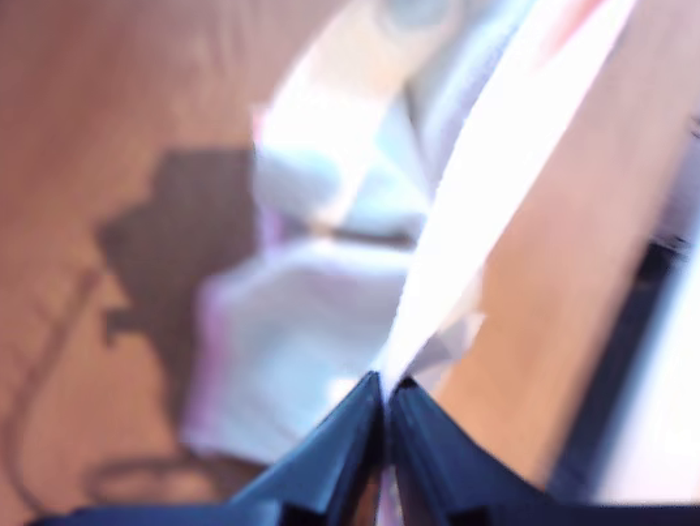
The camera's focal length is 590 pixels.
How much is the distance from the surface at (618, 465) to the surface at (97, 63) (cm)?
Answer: 37.3 cm or so.
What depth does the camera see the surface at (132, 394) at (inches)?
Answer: Roughly 12.9 in from the viewpoint.
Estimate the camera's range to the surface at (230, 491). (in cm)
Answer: That's 31.9 cm.
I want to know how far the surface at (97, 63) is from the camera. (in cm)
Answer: Roughly 35.6 cm.
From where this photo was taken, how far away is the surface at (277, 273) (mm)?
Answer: 334 mm or so.
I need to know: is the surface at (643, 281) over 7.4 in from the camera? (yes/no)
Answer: yes
